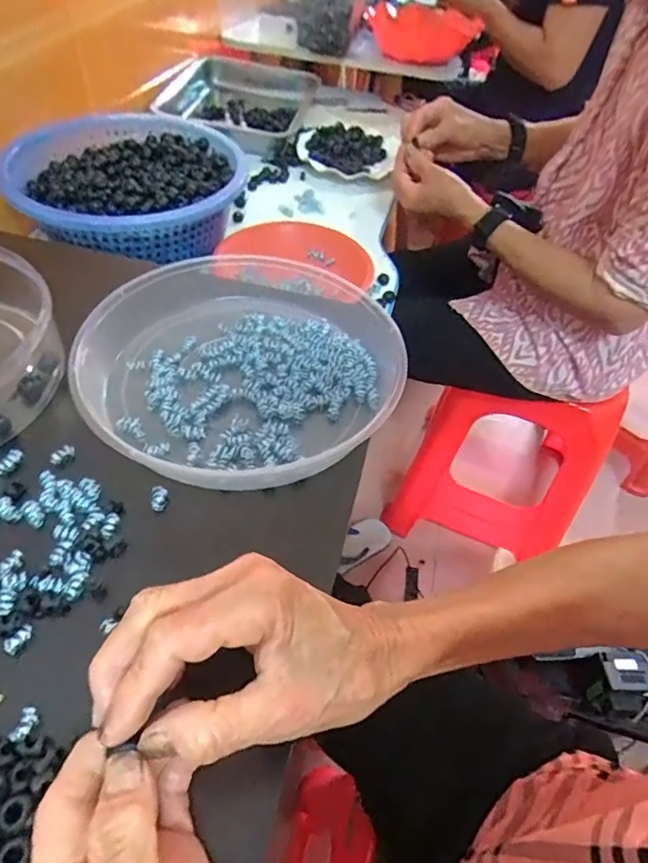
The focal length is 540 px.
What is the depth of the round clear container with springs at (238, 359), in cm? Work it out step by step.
Edge pixels: (67, 372), (406, 372)
Physical span ≈ 26.0 cm
Span in pixels = 406 − 67 = 339 px
Distance from the camera = focal length × physical span ÷ span in pixels = 540 × 26.0 ÷ 339 = 41.4 cm
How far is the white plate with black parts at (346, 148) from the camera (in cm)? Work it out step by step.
Edge pixels: (296, 136), (394, 164)
Physical span ≈ 16.8 cm
Span in pixels = √((394 − 296)² + (164 − 136)²) = 102 px
Distance from the camera = focal length × physical span ÷ span in pixels = 540 × 16.8 ÷ 102 = 88.9 cm
